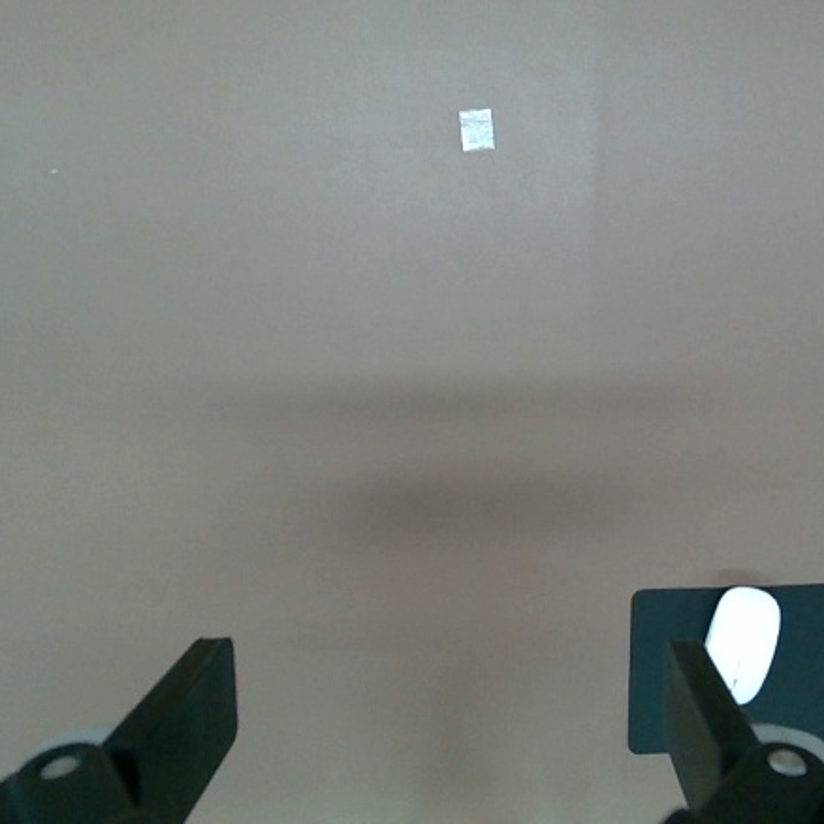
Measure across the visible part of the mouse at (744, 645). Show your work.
Actual size ≈ 6.2 cm
Edges: (707, 635), (774, 654)
Size in pixels = √((774 - 707)² + (654 - 635)²) = 70 px
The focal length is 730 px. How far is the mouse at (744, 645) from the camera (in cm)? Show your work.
Depth = focal length · actual size / size in pixels = 730 · 6.2 / 70 = 64.7 cm
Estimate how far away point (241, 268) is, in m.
0.568
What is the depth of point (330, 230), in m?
0.564
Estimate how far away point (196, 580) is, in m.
0.620
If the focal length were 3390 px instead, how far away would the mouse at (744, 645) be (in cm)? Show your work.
Depth = focal length · actual size / size in pixels = 3390 · 6.2 / 70 = 300.3 cm
